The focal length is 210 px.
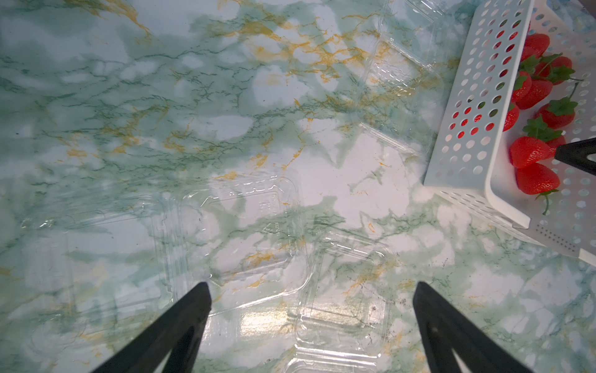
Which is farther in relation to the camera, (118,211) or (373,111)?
(373,111)

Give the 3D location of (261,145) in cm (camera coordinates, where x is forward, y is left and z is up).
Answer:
(21.5, 4.8, 2.9)

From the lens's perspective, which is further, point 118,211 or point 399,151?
point 399,151

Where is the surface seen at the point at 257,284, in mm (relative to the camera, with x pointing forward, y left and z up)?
(208, 51, -101)

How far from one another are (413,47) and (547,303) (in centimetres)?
41.2

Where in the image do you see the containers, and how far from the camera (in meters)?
[251,232], 0.209 meters

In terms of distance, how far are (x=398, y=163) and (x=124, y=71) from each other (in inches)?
11.60

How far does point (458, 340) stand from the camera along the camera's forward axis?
0.07 metres

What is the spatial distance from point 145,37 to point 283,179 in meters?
0.18

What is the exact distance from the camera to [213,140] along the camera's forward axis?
8.01 inches

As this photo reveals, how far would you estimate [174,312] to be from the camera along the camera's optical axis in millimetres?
74

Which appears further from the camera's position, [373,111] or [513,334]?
[513,334]

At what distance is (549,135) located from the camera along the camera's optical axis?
0.29 metres

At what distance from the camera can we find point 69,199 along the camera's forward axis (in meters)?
0.17

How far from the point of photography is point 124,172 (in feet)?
0.60

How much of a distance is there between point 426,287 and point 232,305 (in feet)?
0.59

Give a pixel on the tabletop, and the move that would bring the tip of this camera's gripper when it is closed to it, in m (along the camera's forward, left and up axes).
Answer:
[128, 96], offset (0.092, 0.161, 0.117)

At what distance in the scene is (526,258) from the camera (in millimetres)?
311

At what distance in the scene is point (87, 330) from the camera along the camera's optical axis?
0.569 ft
